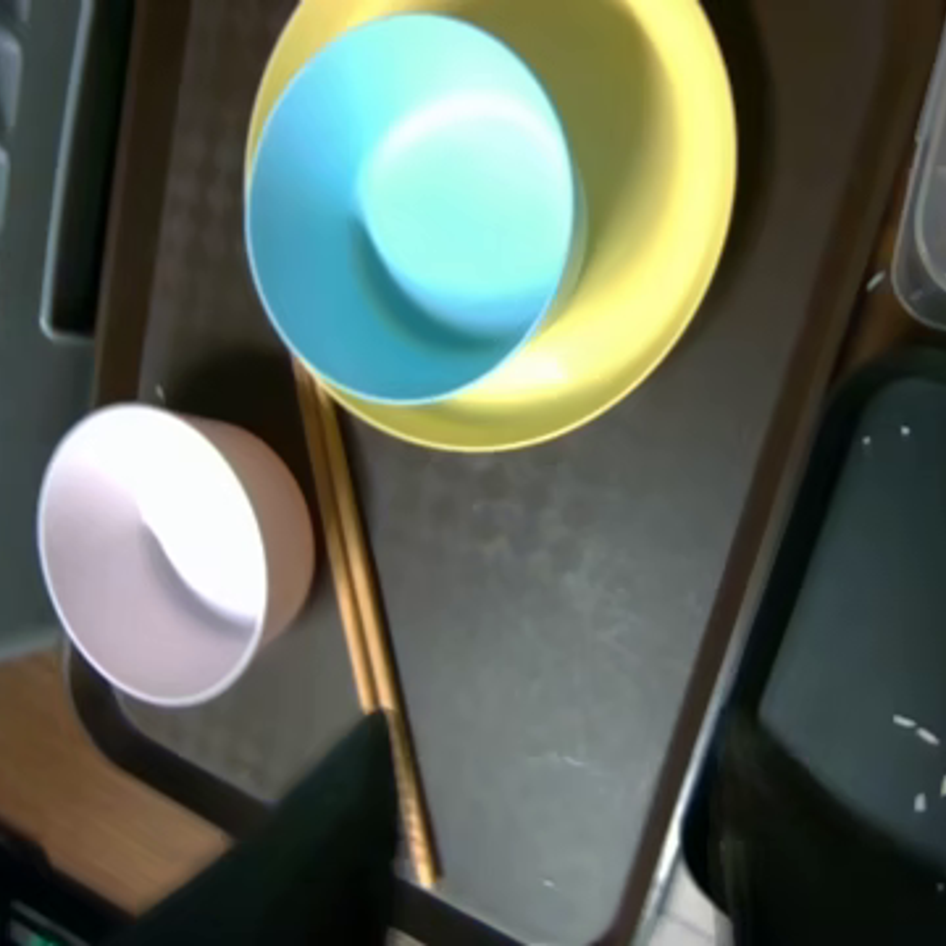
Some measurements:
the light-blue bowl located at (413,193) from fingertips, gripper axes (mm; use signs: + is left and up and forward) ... (52, 33, 256)
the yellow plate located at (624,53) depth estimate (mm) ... 281
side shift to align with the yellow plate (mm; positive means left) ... -23
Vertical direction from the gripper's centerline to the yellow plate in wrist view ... up
